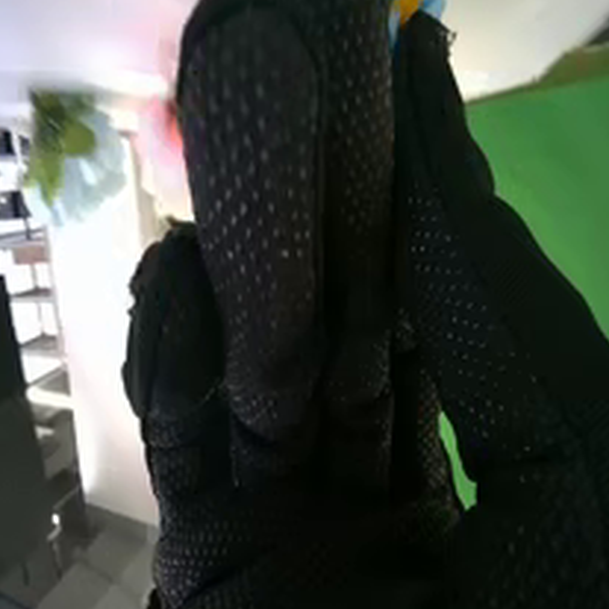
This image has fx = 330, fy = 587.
The point at (66,454) lies at roughly 13 feet from the camera.
The range from the camera to the point at (572,133) is 3 feet.
The point at (42,136) lies at a distance from the point at (110,295) of about 10 feet.
Looking at the point at (148,498) and the point at (42,136), the one further back is the point at (148,498).
The point at (592,192) lies at roughly 3 feet from the camera.
The estimated distance from the point at (127,454) to the point at (66,454) is 5 feet.
Seen from the camera, the point at (110,295) lies at a depth of 10 feet.
The point at (127,454) is at a depth of 10 feet.
